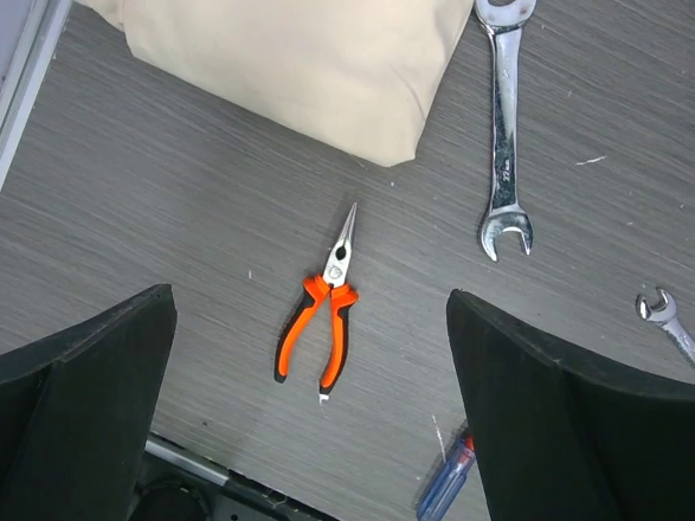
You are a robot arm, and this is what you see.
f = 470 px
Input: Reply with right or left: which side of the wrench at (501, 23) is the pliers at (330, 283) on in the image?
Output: Left.
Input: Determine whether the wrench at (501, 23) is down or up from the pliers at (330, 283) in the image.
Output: Up.
